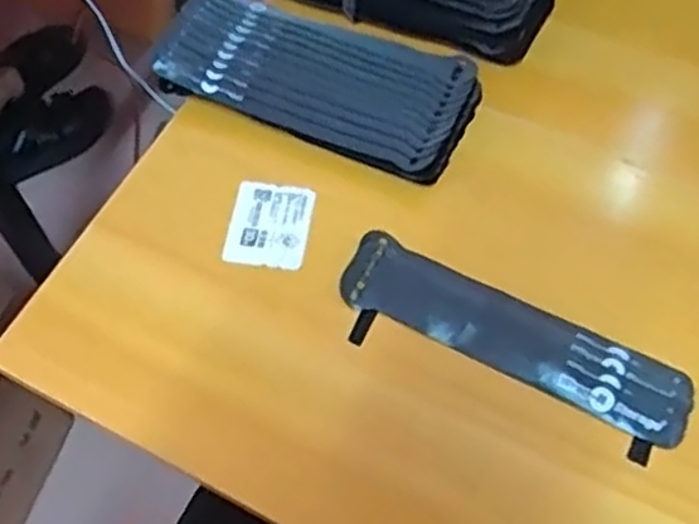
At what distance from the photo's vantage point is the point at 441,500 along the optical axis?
0.437 meters

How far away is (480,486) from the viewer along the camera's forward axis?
0.438m

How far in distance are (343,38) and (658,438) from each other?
31.4cm

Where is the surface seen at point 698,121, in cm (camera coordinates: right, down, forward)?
(23.3, -9.4, 55.6)

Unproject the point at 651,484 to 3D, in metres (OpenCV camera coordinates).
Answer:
(0.155, 0.114, 0.434)

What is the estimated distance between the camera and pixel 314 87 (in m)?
0.536

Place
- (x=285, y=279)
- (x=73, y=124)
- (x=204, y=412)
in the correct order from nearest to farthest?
(x=204, y=412) < (x=285, y=279) < (x=73, y=124)

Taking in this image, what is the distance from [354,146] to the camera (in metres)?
0.525

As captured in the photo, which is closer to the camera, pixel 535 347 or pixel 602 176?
pixel 535 347

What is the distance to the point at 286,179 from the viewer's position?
1.723 ft

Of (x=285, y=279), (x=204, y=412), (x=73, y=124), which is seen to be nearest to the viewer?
(x=204, y=412)

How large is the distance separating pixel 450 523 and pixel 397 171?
20.7 centimetres

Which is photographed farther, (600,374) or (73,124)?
(73,124)

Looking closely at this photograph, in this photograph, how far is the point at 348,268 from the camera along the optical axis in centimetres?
49.2

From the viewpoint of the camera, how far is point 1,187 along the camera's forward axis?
112.0cm

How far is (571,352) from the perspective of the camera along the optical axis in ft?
1.525

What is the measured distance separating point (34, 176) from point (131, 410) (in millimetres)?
806

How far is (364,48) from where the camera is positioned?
1.791 feet

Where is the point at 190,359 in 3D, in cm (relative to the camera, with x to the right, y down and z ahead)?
(-8.9, 5.4, 45.7)

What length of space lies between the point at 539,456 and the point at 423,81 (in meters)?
0.241

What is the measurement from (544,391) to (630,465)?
0.056 meters

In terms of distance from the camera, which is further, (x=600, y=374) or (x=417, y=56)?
(x=417, y=56)

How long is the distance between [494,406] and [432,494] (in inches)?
2.28
